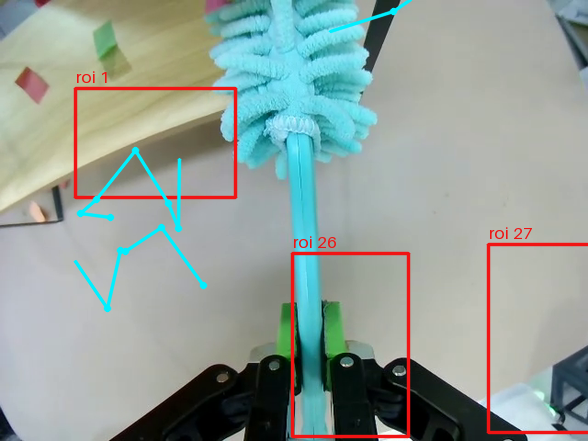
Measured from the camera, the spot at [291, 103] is 116mm away.
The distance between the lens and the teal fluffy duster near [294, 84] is 116mm.
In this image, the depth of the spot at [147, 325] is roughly 389mm.
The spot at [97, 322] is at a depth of 392mm.
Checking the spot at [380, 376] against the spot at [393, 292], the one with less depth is the spot at [380, 376].
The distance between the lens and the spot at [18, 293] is 397mm.
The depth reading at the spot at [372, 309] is 376mm.
